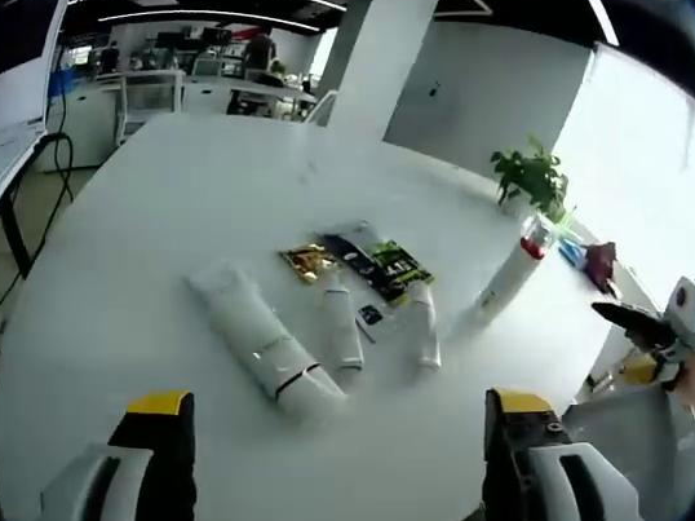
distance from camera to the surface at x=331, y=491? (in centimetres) That's 14.2 cm.
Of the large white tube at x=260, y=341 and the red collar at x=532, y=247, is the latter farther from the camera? Yes
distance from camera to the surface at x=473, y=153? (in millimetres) 2627 mm.
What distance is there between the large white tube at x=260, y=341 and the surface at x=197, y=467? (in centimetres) Looks like 11.2 cm.
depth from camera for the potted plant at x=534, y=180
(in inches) Somewhere near 33.1 in.
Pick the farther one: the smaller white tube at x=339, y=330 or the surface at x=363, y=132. The surface at x=363, y=132 is deeper.
